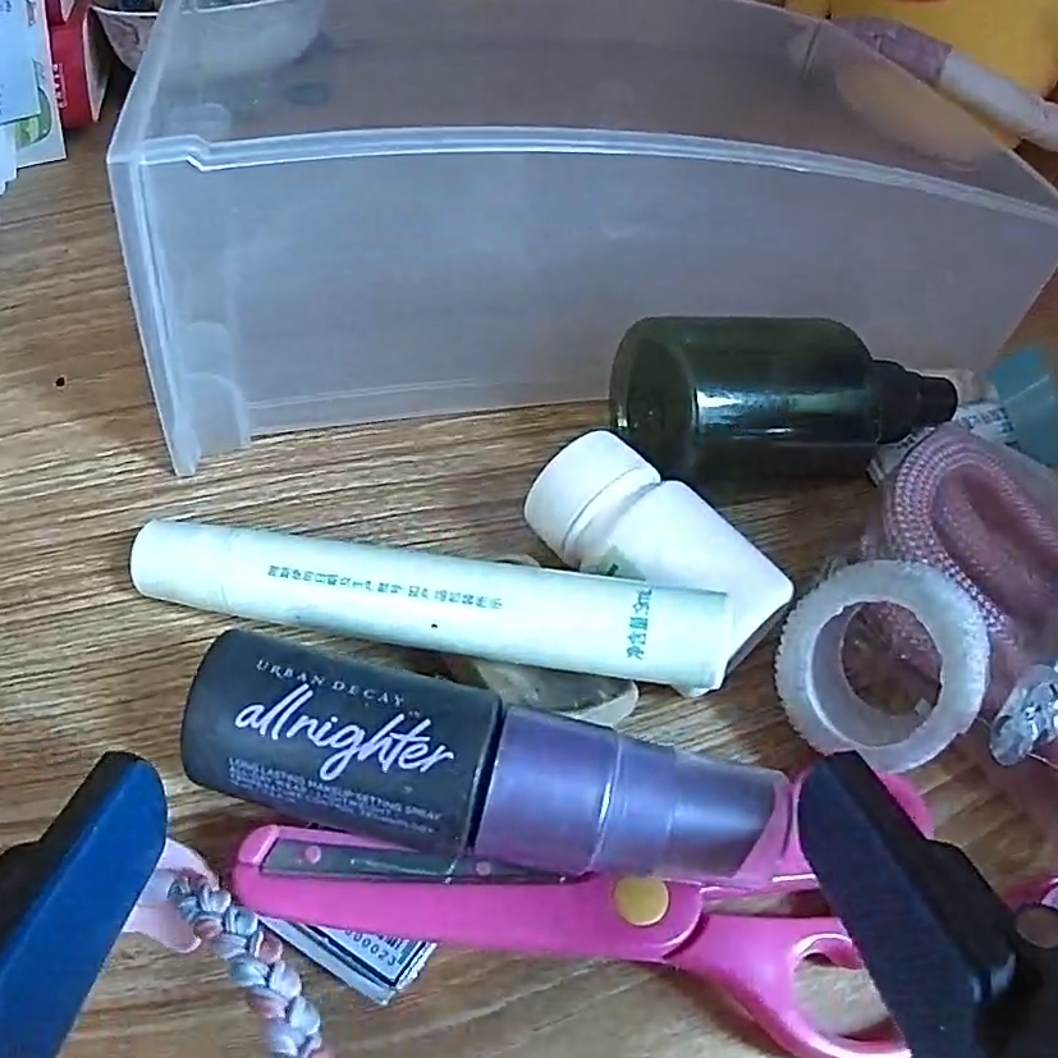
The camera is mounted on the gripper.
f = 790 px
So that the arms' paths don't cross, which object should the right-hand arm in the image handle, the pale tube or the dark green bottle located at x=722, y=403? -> the dark green bottle
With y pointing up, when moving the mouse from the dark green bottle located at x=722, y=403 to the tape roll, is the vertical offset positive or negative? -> negative
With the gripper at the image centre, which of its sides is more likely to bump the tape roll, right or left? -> right
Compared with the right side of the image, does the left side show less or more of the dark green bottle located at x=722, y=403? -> less
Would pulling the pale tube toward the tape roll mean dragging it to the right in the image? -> yes
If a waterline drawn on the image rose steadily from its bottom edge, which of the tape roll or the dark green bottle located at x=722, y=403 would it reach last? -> the dark green bottle
